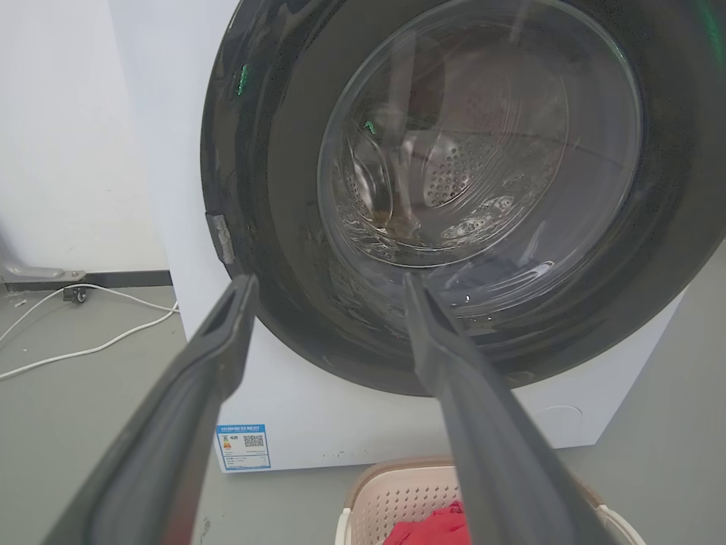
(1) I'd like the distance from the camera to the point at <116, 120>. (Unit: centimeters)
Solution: 80.5cm
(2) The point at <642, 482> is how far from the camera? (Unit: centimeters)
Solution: 61.3cm
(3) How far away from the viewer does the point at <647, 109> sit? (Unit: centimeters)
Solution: 32.5cm
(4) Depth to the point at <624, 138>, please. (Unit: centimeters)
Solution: 35.1cm
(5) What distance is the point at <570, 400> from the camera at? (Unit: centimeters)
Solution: 56.4cm
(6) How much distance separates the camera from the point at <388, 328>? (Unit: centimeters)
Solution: 41.5cm
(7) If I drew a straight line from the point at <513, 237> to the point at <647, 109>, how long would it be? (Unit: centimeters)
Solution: 17.5cm
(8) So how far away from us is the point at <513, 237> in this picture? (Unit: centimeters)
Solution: 44.9cm
